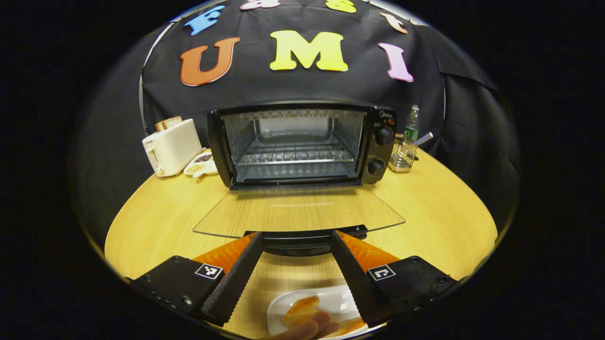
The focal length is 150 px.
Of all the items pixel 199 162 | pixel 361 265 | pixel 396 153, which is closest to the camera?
pixel 361 265

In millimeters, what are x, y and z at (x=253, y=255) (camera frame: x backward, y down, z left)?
(-111, 83, 42)

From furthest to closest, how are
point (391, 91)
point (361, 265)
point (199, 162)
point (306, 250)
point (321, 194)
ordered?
point (391, 91) > point (199, 162) > point (321, 194) > point (306, 250) > point (361, 265)

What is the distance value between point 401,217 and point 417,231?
0.145 feet

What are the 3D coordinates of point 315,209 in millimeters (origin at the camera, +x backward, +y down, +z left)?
(-254, 72, -26)

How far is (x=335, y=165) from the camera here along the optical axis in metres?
0.290

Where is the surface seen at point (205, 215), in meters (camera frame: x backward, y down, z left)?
(-0.230, 0.090, 0.177)

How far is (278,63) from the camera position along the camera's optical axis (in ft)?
1.467

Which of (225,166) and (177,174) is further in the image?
(177,174)

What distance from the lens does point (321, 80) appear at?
0.501 m

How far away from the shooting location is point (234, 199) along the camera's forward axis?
0.274 m

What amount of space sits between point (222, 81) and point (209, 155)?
1.179 ft

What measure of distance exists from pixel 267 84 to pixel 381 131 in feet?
1.629

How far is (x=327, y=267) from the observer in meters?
0.156

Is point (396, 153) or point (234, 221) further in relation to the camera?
point (396, 153)

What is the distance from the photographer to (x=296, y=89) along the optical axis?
51.6 centimetres

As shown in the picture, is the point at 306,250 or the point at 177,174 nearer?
the point at 306,250

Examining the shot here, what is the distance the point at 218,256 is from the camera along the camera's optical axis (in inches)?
3.45

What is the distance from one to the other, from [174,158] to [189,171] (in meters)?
0.070

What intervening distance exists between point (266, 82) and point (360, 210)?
0.591 meters

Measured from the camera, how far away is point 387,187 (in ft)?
0.974

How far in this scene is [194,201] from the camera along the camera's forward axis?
0.854 ft

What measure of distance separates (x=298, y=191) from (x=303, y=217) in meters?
0.072
